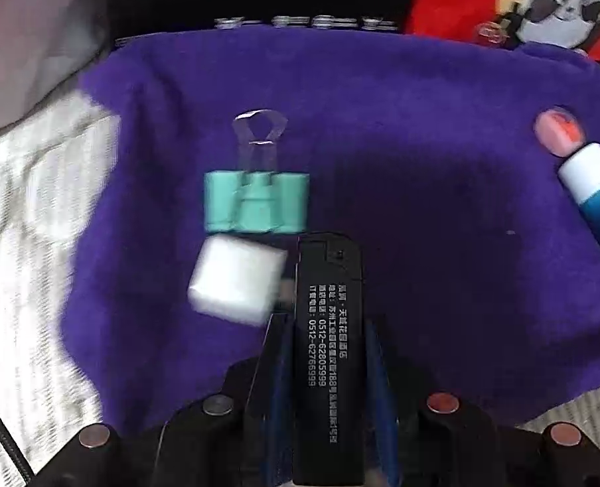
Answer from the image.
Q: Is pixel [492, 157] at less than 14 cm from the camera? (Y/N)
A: N.
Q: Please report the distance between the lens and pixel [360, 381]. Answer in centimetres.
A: Around 11.1 cm.
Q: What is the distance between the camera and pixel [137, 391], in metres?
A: 0.123 m from the camera.
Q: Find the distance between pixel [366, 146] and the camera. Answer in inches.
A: The camera is 8.4 in from pixel [366, 146].
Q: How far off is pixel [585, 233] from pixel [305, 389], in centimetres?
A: Estimated: 20.4 cm.
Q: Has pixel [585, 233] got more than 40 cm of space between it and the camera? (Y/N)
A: N.
